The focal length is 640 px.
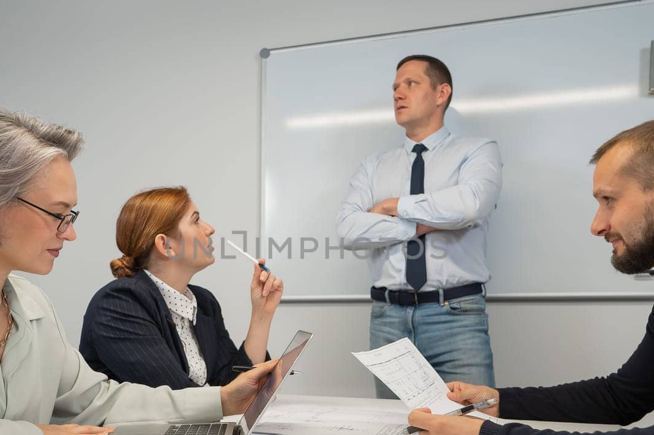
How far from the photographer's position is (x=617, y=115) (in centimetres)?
270

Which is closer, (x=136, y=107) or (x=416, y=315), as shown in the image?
(x=416, y=315)

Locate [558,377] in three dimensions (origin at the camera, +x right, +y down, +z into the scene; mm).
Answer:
(953, 662, 2640)

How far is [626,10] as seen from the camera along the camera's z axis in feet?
8.94

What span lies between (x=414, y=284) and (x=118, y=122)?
1977 millimetres

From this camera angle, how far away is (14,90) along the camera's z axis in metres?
3.72

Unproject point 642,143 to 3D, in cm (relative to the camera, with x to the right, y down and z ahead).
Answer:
(58, -13, 120)

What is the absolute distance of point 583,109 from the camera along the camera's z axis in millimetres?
2746

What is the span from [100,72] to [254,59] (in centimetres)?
93

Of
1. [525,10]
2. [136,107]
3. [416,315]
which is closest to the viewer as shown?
[416,315]

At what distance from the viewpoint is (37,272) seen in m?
1.20

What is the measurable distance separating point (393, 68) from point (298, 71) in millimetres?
471

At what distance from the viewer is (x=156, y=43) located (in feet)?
11.4

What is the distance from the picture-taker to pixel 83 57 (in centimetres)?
360

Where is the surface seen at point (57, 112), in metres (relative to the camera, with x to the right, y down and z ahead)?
(-1.54, -0.60, 3.62)

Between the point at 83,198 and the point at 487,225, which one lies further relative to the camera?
the point at 83,198

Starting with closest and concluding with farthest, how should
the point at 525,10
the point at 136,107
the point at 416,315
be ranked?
1. the point at 416,315
2. the point at 525,10
3. the point at 136,107

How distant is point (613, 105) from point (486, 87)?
20.5 inches

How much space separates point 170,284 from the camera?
1.99 m

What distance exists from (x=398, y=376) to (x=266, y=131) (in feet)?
6.91

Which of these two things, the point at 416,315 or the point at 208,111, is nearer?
the point at 416,315

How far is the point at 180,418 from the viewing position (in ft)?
4.30

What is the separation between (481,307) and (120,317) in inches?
53.6
